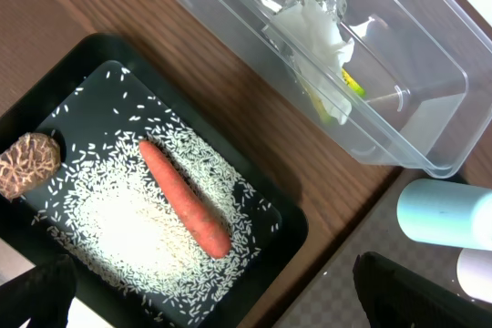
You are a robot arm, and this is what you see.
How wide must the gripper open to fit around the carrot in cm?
2.3
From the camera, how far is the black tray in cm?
26.6
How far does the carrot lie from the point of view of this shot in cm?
27.7
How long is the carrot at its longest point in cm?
13.5
